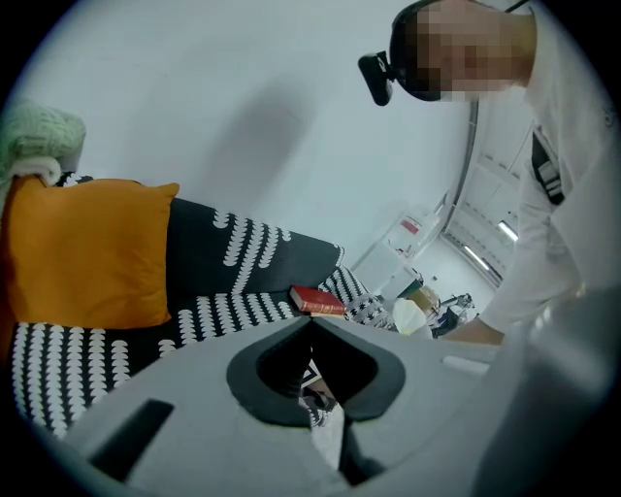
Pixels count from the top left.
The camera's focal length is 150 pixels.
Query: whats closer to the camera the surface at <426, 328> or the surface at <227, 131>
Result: surface at <227, 131>
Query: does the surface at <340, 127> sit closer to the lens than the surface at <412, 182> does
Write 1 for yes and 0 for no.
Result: 1
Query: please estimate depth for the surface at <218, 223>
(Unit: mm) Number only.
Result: 406
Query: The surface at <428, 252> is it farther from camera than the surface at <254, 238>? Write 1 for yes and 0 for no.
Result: 1
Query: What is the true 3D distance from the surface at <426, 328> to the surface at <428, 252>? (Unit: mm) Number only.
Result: 5001
